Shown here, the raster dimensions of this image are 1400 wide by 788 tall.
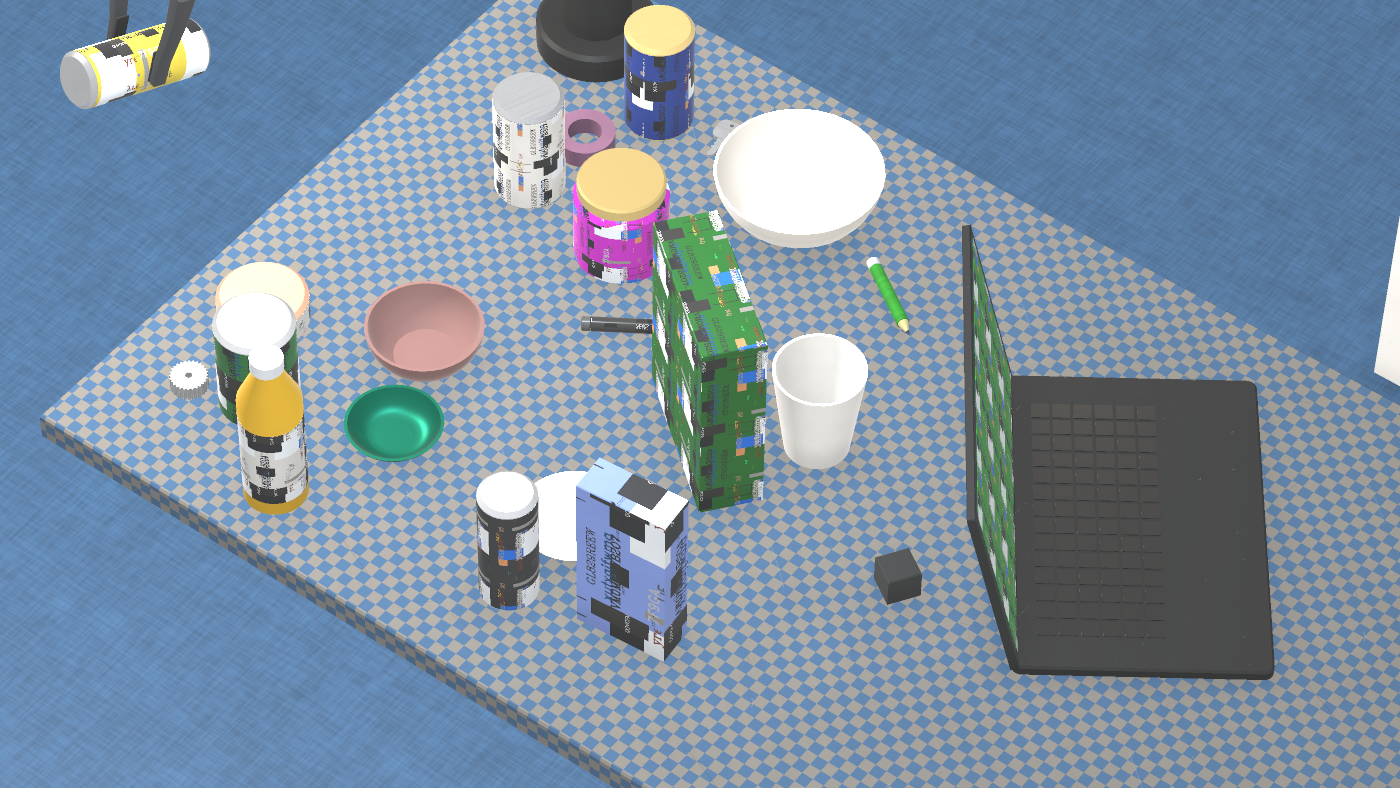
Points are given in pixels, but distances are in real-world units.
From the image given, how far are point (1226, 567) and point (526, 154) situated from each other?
2.476 ft

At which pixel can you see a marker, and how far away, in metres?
[888,293], 4.851 metres

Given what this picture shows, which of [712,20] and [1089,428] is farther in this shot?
[712,20]

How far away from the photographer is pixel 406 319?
4.822m

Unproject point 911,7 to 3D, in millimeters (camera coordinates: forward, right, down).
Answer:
(6434, 256, -468)

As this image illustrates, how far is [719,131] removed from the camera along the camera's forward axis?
499.2 centimetres

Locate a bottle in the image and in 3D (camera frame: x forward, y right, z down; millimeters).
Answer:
[271, 435], at (4605, -371, 36)

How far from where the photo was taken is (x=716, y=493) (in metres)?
4.679

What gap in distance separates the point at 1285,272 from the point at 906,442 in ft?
4.937

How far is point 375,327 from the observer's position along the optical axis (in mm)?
4799

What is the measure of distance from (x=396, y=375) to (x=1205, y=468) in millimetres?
727

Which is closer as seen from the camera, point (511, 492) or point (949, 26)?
point (511, 492)

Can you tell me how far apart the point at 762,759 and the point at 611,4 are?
83.6 centimetres

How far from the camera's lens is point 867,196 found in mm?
4909

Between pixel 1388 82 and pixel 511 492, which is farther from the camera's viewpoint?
pixel 1388 82

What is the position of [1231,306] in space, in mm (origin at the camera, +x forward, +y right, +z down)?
(6124, 612, -101)

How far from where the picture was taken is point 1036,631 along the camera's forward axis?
4.597 m

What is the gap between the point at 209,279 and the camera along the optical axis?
4.867 meters

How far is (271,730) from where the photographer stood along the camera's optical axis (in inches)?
224.80
